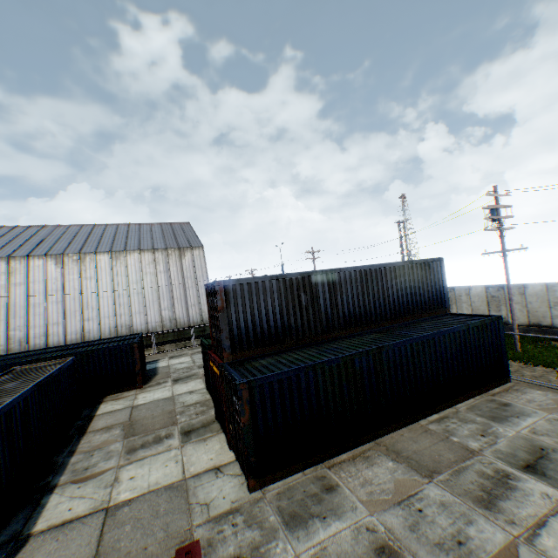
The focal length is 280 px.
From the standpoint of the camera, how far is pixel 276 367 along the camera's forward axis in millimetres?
9195

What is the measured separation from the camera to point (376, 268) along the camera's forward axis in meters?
13.2

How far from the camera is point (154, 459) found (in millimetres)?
9844

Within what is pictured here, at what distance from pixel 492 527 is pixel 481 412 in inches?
211

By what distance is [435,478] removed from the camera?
7.40 meters

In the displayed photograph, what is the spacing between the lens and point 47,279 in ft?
92.2

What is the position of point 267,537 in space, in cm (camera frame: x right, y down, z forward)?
(-26, 579, 625)

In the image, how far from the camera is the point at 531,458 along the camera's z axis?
7707 mm

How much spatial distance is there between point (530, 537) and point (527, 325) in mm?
18237

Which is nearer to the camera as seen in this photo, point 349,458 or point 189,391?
point 349,458

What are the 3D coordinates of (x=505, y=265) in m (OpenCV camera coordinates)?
(13.06, -0.78, 16.11)

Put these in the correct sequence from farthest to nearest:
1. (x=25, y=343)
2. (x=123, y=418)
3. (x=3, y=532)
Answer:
(x=25, y=343) → (x=123, y=418) → (x=3, y=532)

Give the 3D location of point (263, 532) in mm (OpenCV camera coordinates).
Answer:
(-350, 5805, 6395)

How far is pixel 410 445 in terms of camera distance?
8906 millimetres

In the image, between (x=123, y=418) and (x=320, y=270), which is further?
(x=123, y=418)

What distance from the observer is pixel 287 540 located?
241 inches

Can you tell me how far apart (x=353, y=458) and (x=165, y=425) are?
8.24m

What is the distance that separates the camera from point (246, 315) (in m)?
10.6

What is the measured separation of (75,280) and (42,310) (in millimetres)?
3961

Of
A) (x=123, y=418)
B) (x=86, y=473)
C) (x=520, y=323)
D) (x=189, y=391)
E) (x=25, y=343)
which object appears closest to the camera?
(x=86, y=473)

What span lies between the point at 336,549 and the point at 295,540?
2.98 ft

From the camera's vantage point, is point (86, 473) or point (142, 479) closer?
point (142, 479)

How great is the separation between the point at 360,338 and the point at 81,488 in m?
10.9
